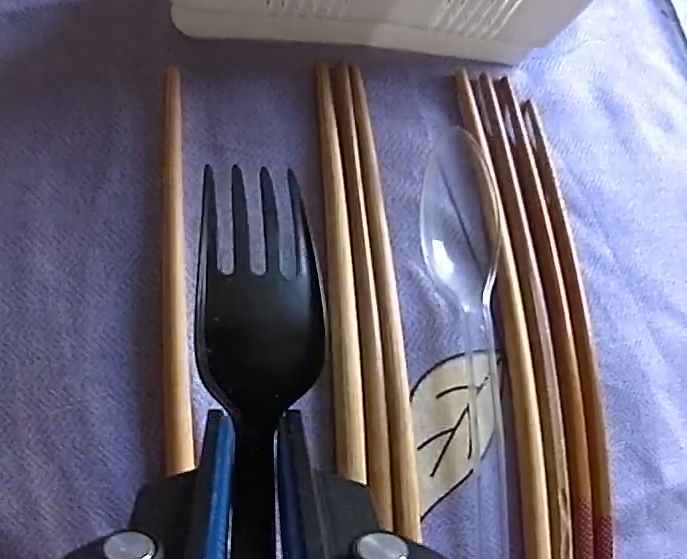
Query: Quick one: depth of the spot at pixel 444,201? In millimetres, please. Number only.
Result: 195
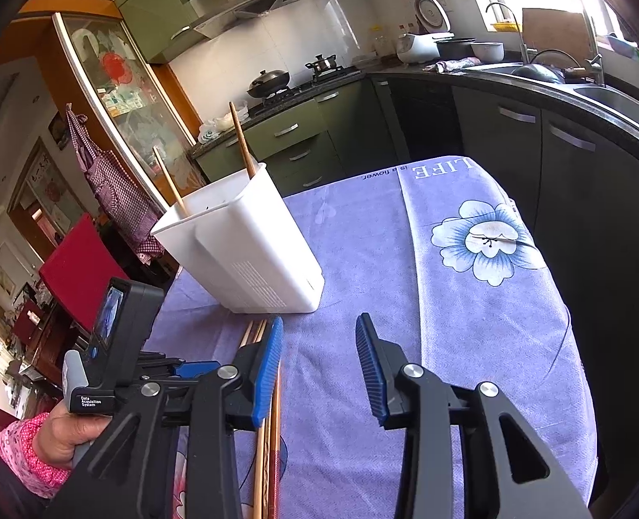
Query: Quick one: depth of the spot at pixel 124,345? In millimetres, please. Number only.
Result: 136
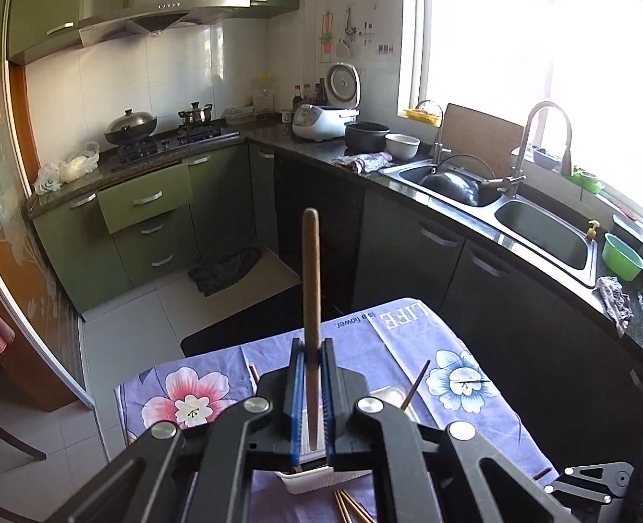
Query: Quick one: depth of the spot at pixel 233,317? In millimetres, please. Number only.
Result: 1519
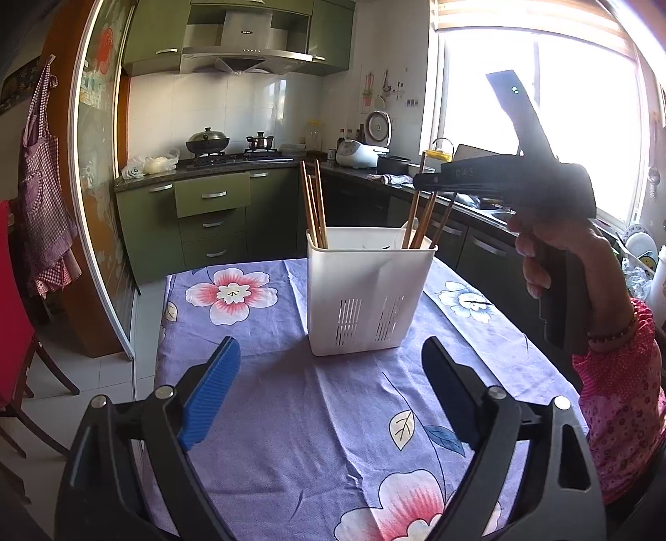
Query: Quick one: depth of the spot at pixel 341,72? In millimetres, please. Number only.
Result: 1746
